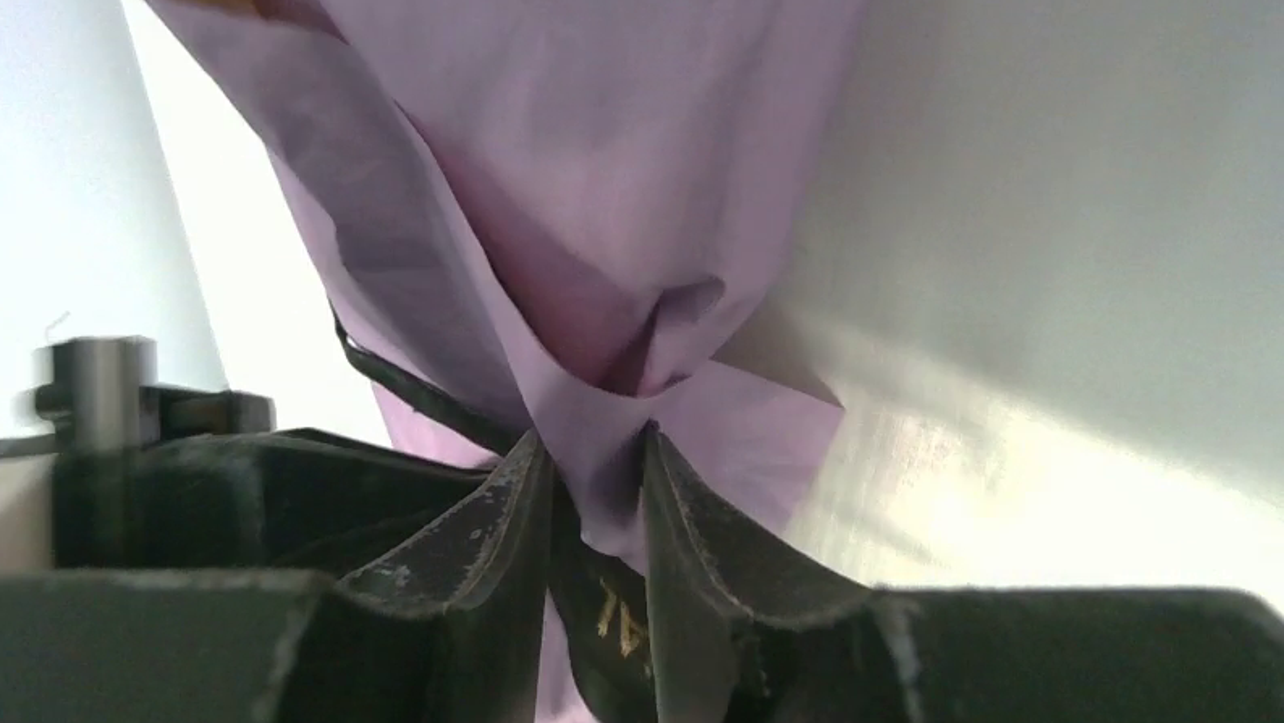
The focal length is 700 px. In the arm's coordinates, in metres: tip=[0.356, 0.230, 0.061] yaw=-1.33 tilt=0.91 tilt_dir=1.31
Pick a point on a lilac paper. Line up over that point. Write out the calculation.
Lilac paper: at (539, 131)
Where the gripper would land: (682, 397)
Gap right in the image ≈ -0.023 m
Gap up in the image ≈ 0.060 m
Image right, in the arm's axes = (cos(yaw), sin(yaw)) = (cos(-1.33), sin(-1.33)) = (0.238, -0.971)
Image up, in the arm's axes = (-sin(yaw), cos(yaw)) = (0.971, 0.238)
Move = gap right × image right + gap up × image up = -0.023 × (0.238, -0.971) + 0.060 × (0.971, 0.238) = (0.053, 0.037) m
Goal = tip + move = (0.356, 0.230) + (0.053, 0.037) = (0.409, 0.267) m
Distance to move = √(0.053² + 0.037²) = 0.065 m
Lined up before the move (within 0.02 m)? 0.065 ≥ 0.02, so no
